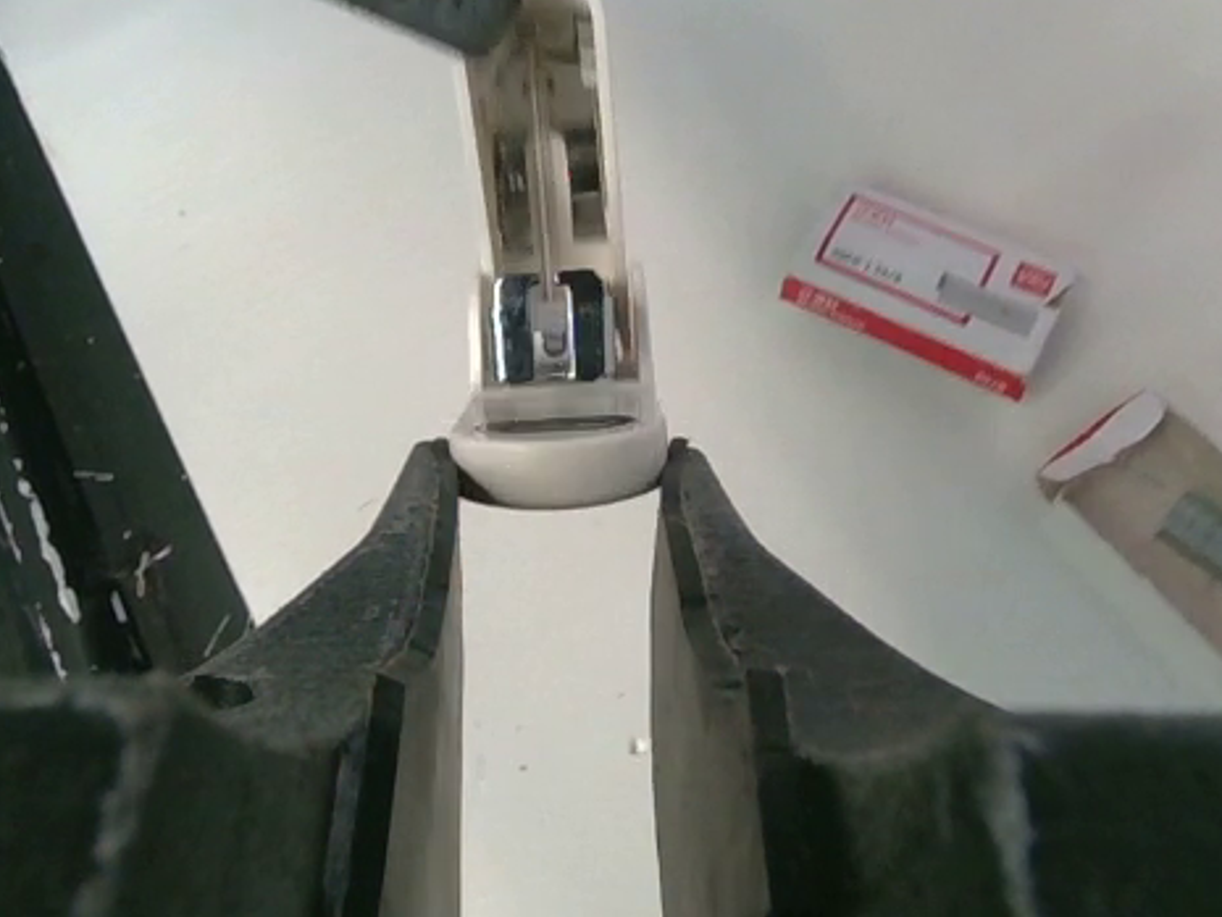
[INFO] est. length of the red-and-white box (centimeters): 6
